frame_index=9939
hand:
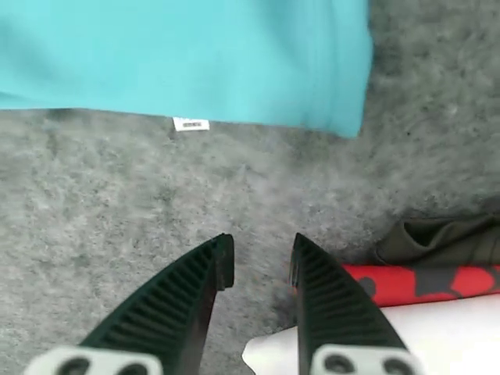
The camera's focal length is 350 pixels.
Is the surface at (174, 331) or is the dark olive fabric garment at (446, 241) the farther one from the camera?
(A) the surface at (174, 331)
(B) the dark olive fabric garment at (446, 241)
(B)
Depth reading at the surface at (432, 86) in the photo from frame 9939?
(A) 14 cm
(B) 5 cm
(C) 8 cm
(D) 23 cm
(A)
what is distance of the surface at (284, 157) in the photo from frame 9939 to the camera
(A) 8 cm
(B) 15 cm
(B)
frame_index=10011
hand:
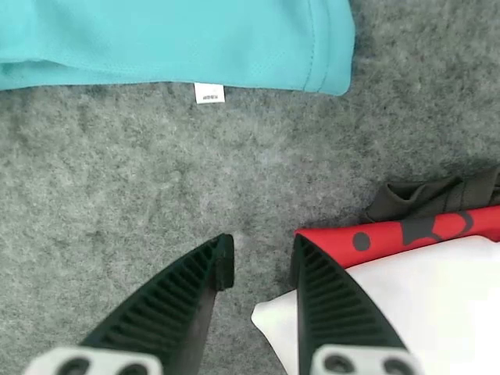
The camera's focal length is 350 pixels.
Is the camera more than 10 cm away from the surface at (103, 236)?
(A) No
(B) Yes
(B)
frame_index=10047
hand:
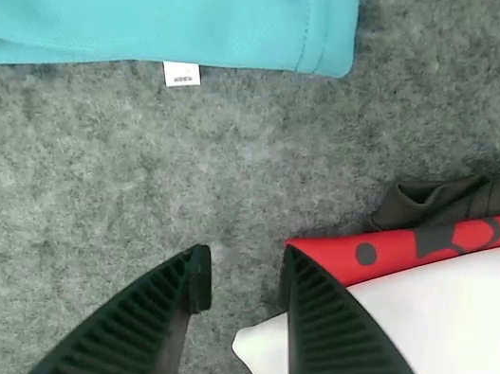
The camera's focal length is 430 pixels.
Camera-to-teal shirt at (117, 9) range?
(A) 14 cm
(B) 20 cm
(A)
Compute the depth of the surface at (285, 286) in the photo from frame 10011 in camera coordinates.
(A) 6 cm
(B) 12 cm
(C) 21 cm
(C)
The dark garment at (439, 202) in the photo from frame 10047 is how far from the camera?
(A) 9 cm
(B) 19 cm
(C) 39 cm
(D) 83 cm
(B)
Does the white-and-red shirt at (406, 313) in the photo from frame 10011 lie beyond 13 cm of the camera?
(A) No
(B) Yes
(B)
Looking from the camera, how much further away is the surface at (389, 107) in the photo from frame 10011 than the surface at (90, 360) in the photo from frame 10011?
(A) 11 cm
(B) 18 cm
(A)
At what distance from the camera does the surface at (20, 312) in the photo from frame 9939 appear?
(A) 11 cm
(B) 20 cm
(B)
